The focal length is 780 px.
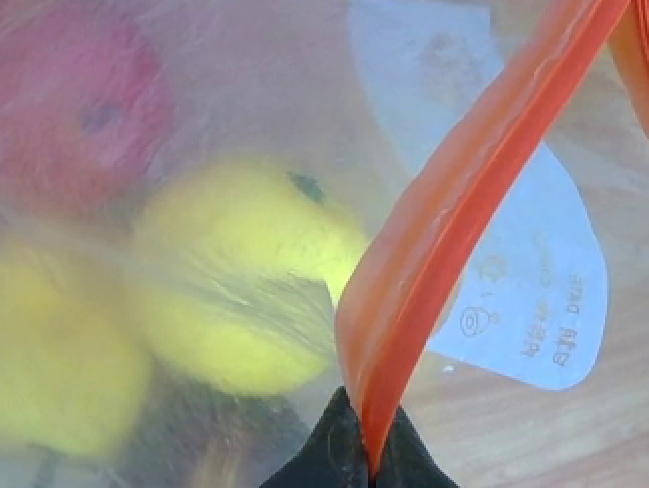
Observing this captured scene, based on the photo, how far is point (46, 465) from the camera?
308 mm

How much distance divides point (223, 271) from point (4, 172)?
9.3 centimetres

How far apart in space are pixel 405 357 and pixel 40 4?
26.8 centimetres

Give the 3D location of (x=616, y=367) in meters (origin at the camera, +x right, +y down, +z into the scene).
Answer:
(0.169, 0.071, 0.437)

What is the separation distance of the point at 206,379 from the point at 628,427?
0.261 m

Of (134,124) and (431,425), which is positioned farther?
(431,425)

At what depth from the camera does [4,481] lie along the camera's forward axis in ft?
1.002

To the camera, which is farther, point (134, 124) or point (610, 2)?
point (134, 124)

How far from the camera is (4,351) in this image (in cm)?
30.6

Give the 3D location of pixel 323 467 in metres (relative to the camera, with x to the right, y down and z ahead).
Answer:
(0.000, 0.030, 0.104)

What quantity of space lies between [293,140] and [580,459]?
0.242 meters

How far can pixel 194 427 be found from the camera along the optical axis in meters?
0.320

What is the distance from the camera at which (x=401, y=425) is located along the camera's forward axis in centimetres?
12.5

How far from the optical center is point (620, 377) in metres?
0.438

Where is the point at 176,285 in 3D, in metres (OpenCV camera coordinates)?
(-0.061, 0.018, 0.327)

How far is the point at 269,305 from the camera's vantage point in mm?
331

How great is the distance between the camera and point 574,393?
42.4 cm

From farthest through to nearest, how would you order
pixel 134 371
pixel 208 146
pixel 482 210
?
1. pixel 208 146
2. pixel 134 371
3. pixel 482 210

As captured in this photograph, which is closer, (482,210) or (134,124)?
(482,210)

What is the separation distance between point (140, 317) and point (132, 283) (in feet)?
0.047

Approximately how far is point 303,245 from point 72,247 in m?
0.093

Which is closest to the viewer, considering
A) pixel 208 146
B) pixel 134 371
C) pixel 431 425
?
pixel 134 371

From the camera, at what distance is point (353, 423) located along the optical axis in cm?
12.3
